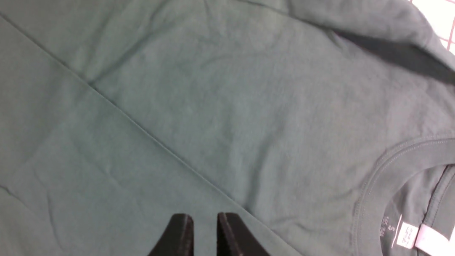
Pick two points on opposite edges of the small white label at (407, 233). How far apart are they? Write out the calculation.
True size: about 2.1 cm
Edge pixels: (403, 247), (410, 225)
Size in the image = sqrt((410 - 403)^2 + (247 - 225)^2) = 23 px
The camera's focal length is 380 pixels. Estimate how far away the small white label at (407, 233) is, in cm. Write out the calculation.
Depth = focal length * true size / size in the image = 380 * 2.1 / 23 = 34.7 cm
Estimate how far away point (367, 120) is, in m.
0.353
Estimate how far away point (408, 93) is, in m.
0.364
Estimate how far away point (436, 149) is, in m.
0.357
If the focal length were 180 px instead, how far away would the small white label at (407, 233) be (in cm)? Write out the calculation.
Depth = focal length * true size / size in the image = 180 * 2.1 / 23 = 16.4 cm
